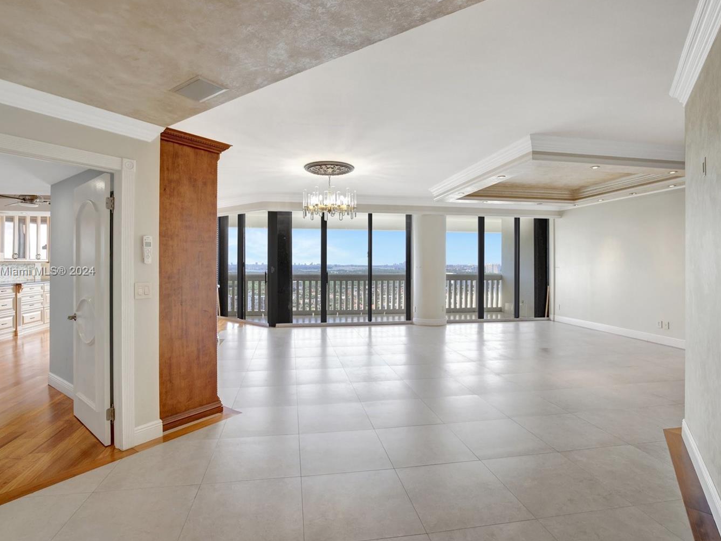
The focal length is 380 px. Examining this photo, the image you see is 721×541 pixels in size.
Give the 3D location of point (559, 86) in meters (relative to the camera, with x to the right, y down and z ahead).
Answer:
(1.52, -1.41, 2.92)

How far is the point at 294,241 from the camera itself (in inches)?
316

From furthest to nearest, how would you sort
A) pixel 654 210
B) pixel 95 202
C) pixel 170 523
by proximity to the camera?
pixel 654 210 > pixel 95 202 > pixel 170 523

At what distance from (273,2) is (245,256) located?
731 cm

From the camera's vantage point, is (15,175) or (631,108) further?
(15,175)

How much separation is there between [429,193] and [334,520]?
6421 millimetres

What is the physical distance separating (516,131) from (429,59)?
1823 millimetres

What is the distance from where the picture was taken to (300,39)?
1.76 m

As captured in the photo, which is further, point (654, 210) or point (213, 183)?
point (654, 210)

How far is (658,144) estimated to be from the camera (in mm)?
4396

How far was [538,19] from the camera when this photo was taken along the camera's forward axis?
212 cm

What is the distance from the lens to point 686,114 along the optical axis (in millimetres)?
2806

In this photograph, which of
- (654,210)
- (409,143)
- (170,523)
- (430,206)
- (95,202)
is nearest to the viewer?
(170,523)

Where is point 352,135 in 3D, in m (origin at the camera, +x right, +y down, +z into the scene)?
(-0.08, -1.42, 3.97)

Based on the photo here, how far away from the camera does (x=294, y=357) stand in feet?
17.4

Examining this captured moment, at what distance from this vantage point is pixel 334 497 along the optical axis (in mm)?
2137

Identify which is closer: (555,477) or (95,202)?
(555,477)

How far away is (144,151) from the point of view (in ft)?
9.15

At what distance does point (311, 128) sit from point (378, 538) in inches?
133

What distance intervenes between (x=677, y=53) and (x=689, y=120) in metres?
0.50

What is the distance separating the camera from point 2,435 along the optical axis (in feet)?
9.46

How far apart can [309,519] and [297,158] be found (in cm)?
404

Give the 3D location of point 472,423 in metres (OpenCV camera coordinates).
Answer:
(0.93, 1.27, 3.15)
